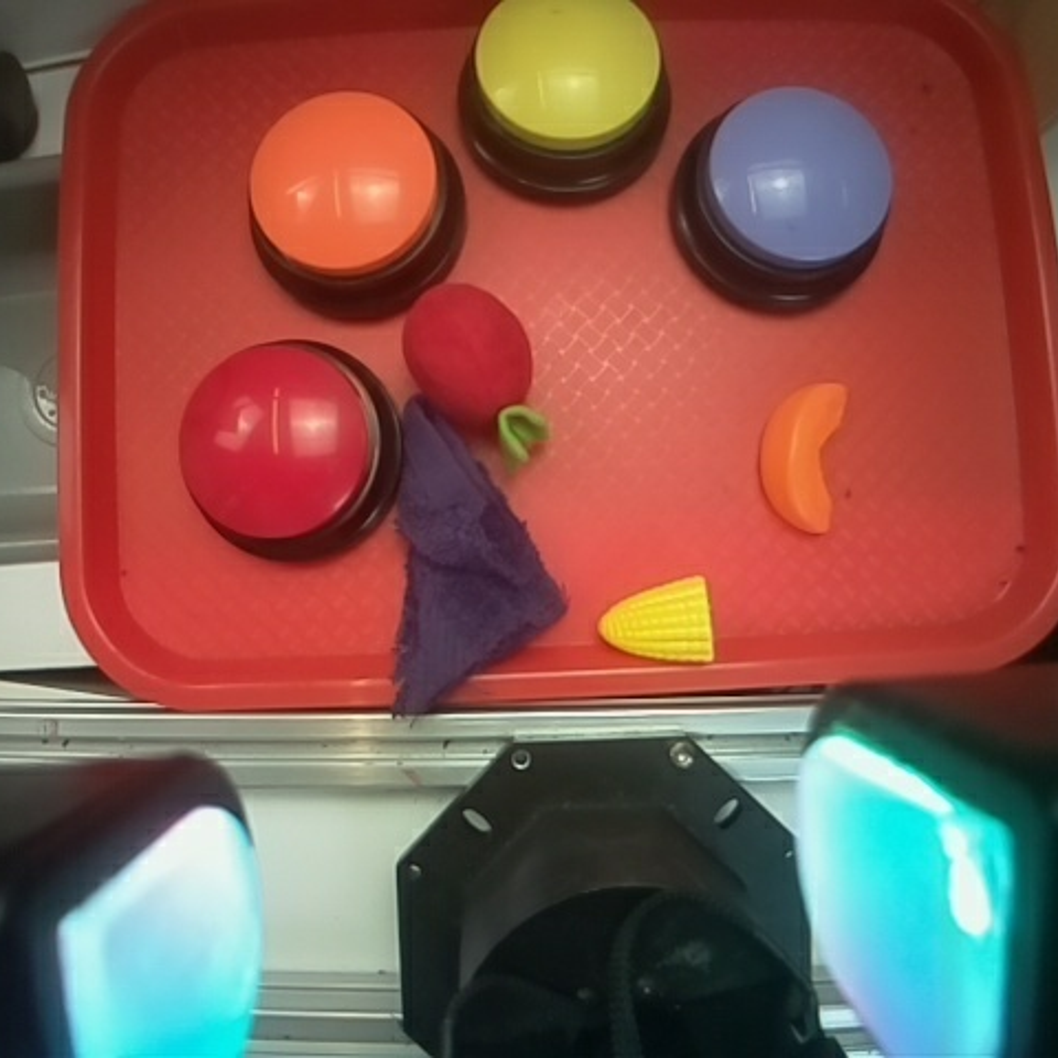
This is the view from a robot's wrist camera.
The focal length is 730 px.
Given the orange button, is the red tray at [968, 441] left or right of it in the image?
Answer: Right
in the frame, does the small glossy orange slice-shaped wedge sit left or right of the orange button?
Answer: Right
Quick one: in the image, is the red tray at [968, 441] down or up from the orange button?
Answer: Down
